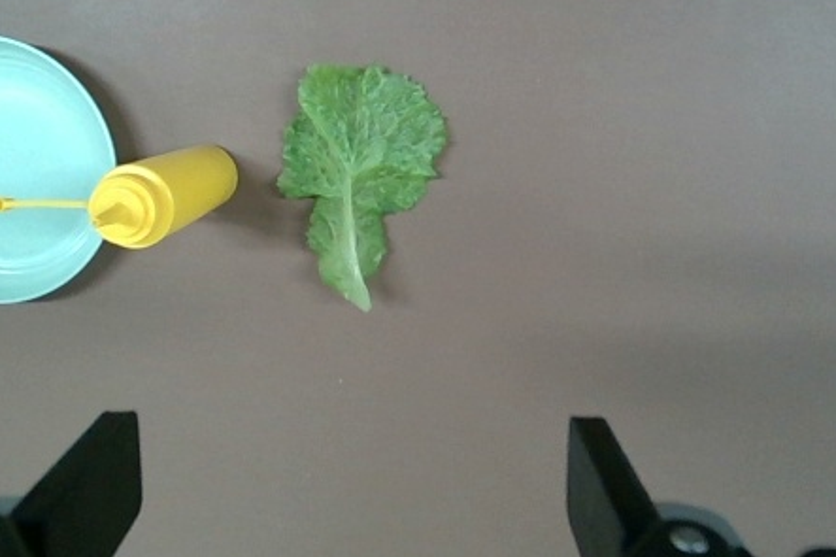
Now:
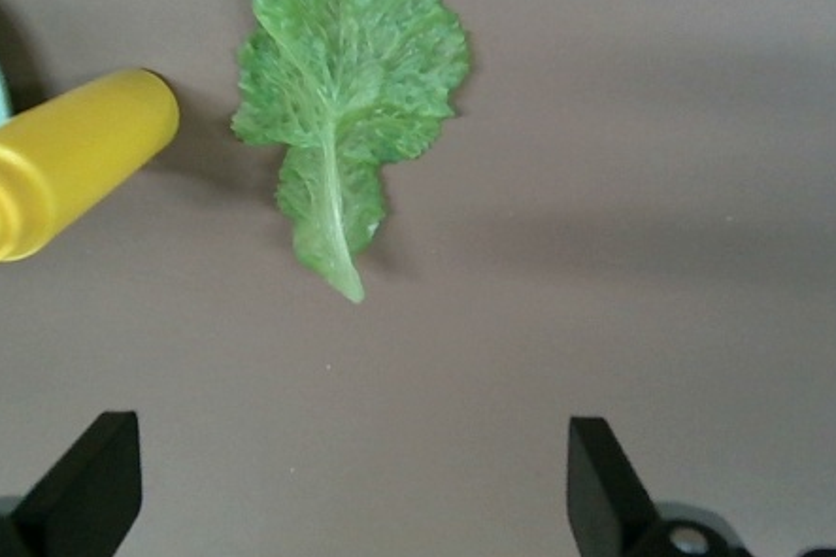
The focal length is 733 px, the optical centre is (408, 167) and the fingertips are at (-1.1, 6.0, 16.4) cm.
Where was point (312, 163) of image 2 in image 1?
[334, 209]
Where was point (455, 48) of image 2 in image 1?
[436, 128]
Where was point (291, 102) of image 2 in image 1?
[320, 167]
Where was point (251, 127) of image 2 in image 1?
[291, 184]
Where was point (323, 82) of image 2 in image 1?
[344, 150]
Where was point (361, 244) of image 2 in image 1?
[369, 271]
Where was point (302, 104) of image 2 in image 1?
[328, 168]
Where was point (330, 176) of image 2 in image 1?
[347, 217]
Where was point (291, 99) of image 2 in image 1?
[320, 164]
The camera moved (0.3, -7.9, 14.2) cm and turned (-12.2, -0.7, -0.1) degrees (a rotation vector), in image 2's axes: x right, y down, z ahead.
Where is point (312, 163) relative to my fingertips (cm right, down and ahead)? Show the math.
Match in image 1: (334, 209)
Lens distortion: small
Without the rotation = (334, 209) rotated by (12.2, 0.7, 0.1) degrees = (342, 52)
Shift in y = 52 - 163 = -111 px
Pixels from centre = 52 - 167 = -115 px
Depth = (focal length * move down - pixels from centre * move ahead) / shift = (733 * (-7.9) - (-115) * 14.2) / (-111) = (-5790.7 - (-1633)) / (-111) = -4157.7 / (-111) = 37.5 cm
Right of the camera = (x - centre x) * depth / focal length = (312 - 408) * 37.5 / 733 = -4.9 cm
Down from the camera = (y - centre y) * depth / focal length = (163 - 167) * 37.5 / 733 = -0.2 cm
From the fingertips = (right, down, depth) - fingertips = (-4.9, -0.2, 37.5) - (-1.1, 6.0, 16.4) = (-3.8, -6.2, 21.1) cm
Would closing now pinch that exact spot? no
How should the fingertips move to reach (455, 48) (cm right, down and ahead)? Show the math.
Match in image 1: (436, 128)
Lens distortion: small
Without the rotation = (436, 128) rotated by (12.2, 0.7, 0.1) degrees = (446, -33)
Shift in y = -33 - 48 = -81 px
Pixels from centre = -33 - 167 = -200 px
Depth = (focal length * move down - pixels from centre * move ahead) / shift = (733 * (-7.9) - (-200) * 14.2) / (-81) = (-5790.7 - (-2840)) / (-81) = -2950.7 / (-81) = 36.4 cm
Right of the camera = (x - centre x) * depth / focal length = (455 - 408) * 36.4 / 733 = 2.3 cm
Down from the camera = (y - centre y) * depth / focal length = (48 - 167) * 36.4 / 733 = -5.9 cm
From the fingertips = (right, down, depth) - fingertips = (2.3, -5.9, 36.4) - (-1.1, 6.0, 16.4) = (3.4, -11.9, 20.0) cm
Would closing now pinch that exact spot? no
